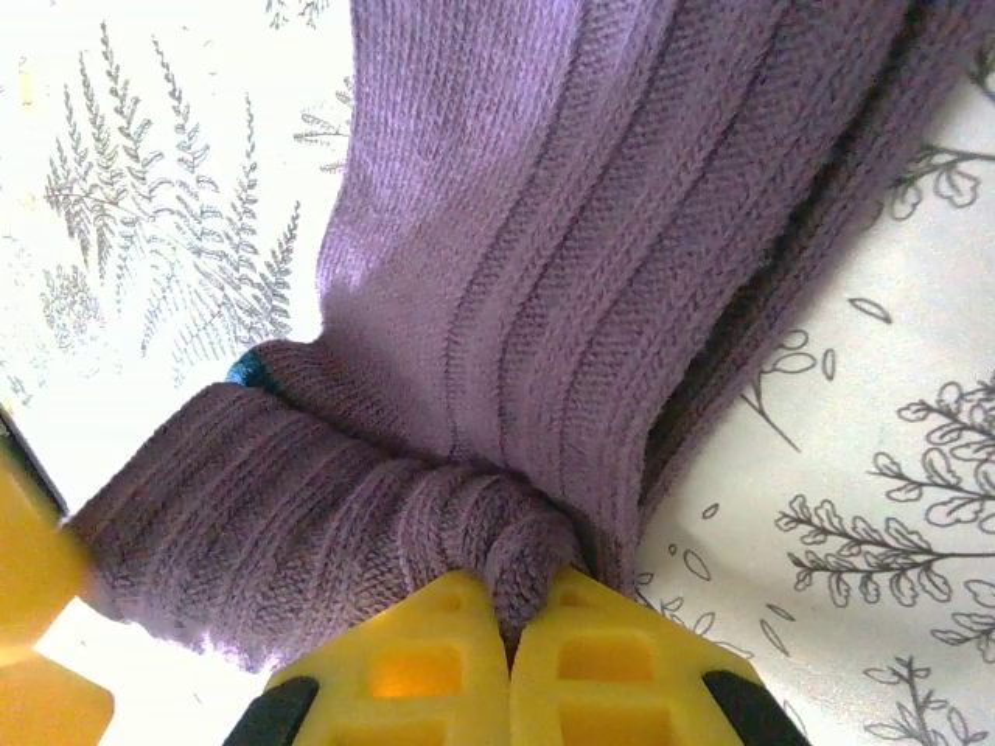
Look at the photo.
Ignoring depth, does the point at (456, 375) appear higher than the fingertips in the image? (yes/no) yes
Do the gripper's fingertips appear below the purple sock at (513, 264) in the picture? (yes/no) yes
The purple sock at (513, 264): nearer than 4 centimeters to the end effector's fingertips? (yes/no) no
